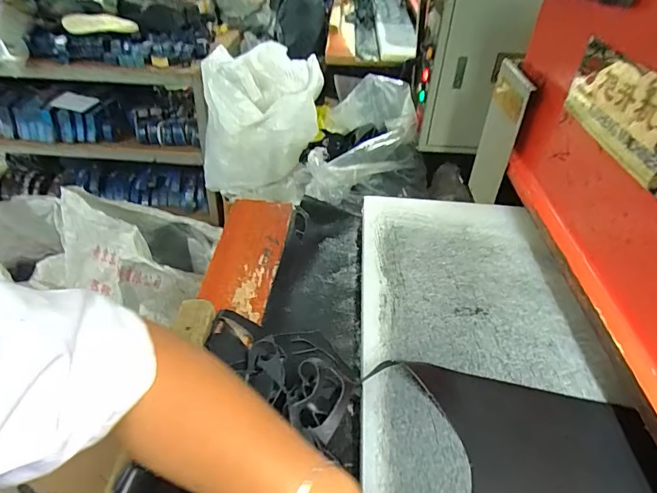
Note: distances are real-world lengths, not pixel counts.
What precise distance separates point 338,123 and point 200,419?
1.269 metres

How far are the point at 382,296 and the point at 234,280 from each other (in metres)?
0.219

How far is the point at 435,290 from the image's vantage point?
2.133ft

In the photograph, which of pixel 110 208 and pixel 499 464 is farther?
pixel 110 208

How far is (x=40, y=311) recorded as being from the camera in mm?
243

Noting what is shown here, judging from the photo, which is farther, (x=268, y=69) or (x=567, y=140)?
(x=268, y=69)

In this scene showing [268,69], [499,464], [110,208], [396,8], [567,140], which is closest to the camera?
[499,464]

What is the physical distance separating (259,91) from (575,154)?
3.035 ft

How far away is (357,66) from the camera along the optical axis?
1.497 meters

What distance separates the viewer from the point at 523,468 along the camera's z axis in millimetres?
475

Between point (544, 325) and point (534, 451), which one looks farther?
point (544, 325)

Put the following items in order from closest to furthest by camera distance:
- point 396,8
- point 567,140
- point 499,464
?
point 499,464
point 567,140
point 396,8

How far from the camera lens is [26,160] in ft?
5.305

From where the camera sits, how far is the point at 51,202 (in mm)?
1527

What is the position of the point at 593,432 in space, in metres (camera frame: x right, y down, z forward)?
(0.290, 0.204, 0.487)

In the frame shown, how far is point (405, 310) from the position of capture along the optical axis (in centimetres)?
61.7

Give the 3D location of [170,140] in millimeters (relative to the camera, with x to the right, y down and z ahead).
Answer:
(-508, -339, 1429)

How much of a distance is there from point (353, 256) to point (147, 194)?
1.173 m

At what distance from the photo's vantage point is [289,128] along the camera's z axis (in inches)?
52.34

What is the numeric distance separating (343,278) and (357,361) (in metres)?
0.154

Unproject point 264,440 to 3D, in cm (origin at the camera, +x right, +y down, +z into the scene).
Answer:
(-4.5, 13.5, 31.0)

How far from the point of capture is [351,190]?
4.075 ft

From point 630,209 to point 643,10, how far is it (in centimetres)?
24.7
